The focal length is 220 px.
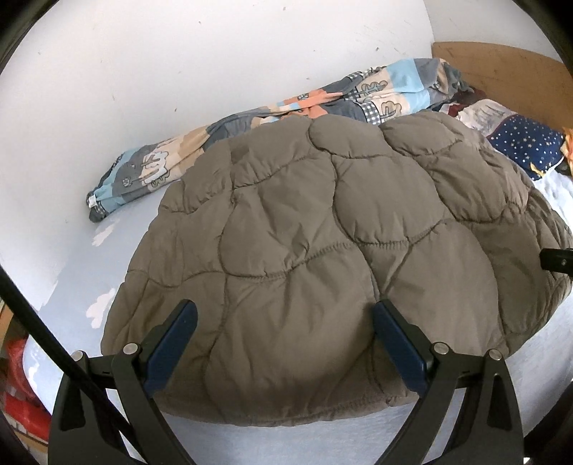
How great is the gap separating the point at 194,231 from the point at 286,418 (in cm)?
17.2

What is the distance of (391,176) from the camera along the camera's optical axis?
155 mm

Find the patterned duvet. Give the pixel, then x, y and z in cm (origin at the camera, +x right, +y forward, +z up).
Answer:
(251, 122), at (-11.1, 64.3, 38.5)

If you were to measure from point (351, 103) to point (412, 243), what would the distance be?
2.265 feet

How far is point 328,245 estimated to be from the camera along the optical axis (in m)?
0.136

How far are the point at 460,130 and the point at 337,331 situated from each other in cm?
28.7

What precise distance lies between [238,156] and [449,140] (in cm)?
24.3

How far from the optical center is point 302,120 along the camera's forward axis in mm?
223

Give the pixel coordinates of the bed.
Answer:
(72,258)

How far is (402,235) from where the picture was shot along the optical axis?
124mm

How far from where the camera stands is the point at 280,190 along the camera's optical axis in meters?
0.175

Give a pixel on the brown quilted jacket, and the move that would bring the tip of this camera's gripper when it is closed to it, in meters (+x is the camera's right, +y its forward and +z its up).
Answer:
(322, 233), offset (0.025, 0.012, 0.039)

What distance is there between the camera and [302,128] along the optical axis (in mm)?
212

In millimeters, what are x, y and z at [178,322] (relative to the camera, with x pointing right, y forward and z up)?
(-50, 89, -39)

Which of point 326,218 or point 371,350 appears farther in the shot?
point 326,218

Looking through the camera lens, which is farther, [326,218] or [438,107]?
[438,107]

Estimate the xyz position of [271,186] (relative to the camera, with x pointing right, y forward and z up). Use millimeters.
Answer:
(-11, 182, 45)

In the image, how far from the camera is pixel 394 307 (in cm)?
10.3

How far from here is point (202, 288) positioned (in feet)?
0.513
